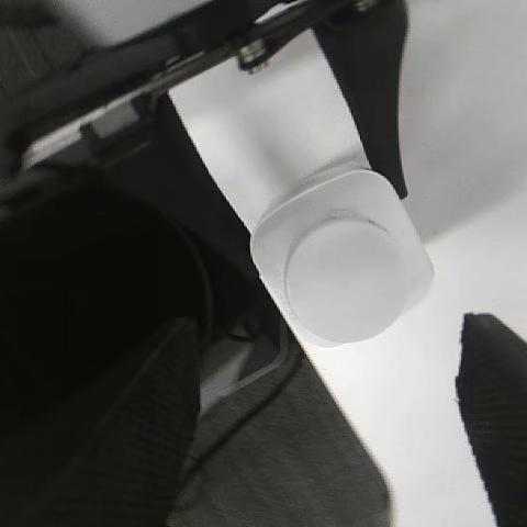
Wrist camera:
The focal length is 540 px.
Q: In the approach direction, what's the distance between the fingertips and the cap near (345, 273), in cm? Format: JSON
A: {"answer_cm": 5.0}
